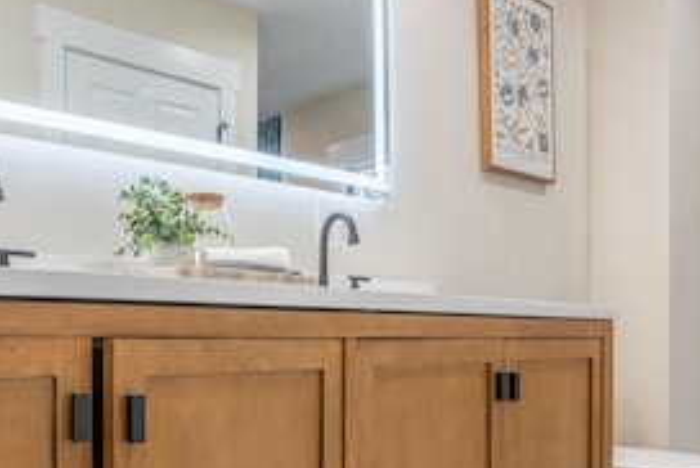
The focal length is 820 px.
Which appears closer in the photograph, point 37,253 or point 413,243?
point 37,253

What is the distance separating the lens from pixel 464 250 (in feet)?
8.00

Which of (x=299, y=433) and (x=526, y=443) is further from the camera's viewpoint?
(x=526, y=443)

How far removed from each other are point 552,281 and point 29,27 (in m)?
1.86

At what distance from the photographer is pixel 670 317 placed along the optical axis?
9.10 feet

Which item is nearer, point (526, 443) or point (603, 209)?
point (526, 443)

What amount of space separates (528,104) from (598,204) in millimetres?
530

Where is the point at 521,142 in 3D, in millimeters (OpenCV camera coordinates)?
(550, -283, 2658)

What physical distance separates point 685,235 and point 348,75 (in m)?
1.48

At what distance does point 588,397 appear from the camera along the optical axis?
1.72 m

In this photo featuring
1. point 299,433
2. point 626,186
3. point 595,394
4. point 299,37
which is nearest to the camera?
point 299,433

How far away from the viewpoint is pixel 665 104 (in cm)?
285

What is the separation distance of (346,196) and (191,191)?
1.54ft

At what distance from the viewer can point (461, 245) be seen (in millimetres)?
2428

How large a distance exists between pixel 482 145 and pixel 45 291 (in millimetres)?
1820

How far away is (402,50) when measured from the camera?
2.30m

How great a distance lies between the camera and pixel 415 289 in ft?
7.00

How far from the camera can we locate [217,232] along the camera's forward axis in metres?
1.67

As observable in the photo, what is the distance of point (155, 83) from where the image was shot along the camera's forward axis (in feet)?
5.68

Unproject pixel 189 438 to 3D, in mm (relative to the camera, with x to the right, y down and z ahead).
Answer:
(-198, 254, 985)

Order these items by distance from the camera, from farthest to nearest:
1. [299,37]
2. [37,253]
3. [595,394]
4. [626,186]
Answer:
1. [626,186]
2. [299,37]
3. [595,394]
4. [37,253]

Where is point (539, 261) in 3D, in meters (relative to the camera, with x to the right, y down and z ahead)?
(0.64, 0.10, 2.74)

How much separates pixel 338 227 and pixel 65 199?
2.38 ft
